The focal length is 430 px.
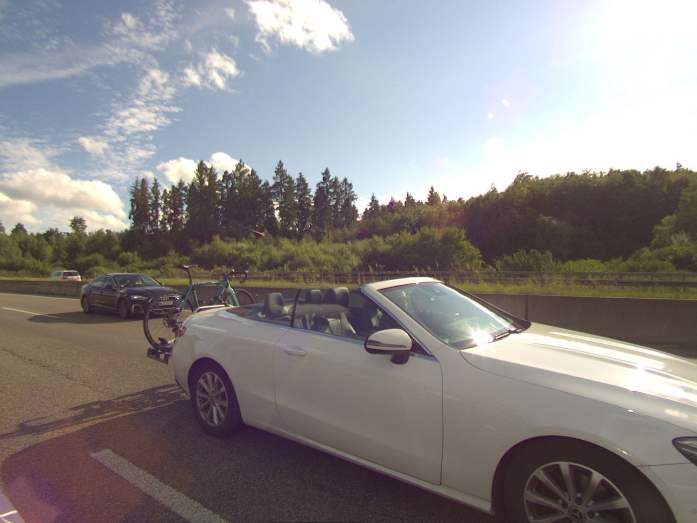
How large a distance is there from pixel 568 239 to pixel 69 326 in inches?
3363

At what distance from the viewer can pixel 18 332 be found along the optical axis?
10.5m

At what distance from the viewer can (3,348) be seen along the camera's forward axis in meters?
8.16

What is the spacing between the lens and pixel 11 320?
13.1m

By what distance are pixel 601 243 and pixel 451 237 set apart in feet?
195

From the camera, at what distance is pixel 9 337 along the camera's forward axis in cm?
968

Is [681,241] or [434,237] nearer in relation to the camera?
[434,237]

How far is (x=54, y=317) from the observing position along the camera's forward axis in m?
13.9

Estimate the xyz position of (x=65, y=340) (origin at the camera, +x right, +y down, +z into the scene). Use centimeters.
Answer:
(-624, 168, 921)

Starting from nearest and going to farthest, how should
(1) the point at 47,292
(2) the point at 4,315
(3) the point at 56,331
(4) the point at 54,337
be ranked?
(4) the point at 54,337, (3) the point at 56,331, (2) the point at 4,315, (1) the point at 47,292

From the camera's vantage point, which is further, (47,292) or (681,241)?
(681,241)

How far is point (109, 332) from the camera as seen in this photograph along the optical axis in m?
10.2

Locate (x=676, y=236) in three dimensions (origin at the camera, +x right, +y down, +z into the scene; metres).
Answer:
(43.05, -3.24, 60.33)

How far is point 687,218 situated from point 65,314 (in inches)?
3201

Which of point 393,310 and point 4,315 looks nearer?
point 393,310

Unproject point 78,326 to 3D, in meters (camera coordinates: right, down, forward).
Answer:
(-7.41, 1.74, 11.44)

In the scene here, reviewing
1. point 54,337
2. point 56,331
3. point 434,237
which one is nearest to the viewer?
point 54,337

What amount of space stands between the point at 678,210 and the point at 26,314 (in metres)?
87.8

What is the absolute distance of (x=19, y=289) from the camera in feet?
101

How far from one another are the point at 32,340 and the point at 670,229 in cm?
8675

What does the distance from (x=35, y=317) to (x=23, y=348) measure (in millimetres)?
7076

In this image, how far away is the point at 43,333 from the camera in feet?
33.1

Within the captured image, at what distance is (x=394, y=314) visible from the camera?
4.46 metres
